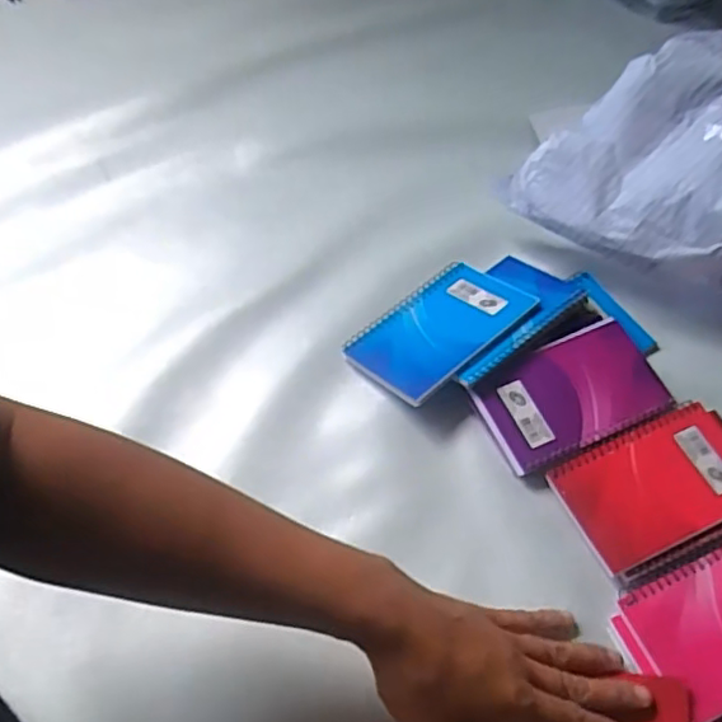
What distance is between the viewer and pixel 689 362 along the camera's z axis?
54.7 centimetres

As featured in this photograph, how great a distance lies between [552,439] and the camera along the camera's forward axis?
0.50m

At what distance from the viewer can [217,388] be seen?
1.773 ft

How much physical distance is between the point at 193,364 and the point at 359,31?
43.3 centimetres

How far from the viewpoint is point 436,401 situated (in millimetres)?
526

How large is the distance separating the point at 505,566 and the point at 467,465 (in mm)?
75

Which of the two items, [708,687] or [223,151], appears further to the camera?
[223,151]

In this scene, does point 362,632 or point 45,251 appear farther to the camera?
point 45,251

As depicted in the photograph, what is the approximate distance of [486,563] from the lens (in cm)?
46.4

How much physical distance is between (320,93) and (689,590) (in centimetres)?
54.5

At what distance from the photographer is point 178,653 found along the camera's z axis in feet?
1.41

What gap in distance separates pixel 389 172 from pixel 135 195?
0.724ft

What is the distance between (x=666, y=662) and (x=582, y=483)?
0.12 meters

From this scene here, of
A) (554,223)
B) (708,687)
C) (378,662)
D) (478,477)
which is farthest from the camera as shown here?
(554,223)

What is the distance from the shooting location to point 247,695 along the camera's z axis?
41.9 cm

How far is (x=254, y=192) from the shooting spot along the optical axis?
0.65 m

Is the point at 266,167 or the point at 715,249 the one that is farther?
the point at 266,167

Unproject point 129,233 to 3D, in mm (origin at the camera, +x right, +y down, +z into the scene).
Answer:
(-188, -103, 622)

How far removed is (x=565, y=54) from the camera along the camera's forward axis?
0.78m

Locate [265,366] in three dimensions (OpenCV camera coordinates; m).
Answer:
(-0.069, 0.005, 0.545)

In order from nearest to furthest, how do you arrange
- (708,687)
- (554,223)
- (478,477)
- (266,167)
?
1. (708,687)
2. (478,477)
3. (554,223)
4. (266,167)

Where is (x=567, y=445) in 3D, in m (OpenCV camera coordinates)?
(0.143, 0.059, 0.496)

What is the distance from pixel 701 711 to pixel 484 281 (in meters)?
0.34
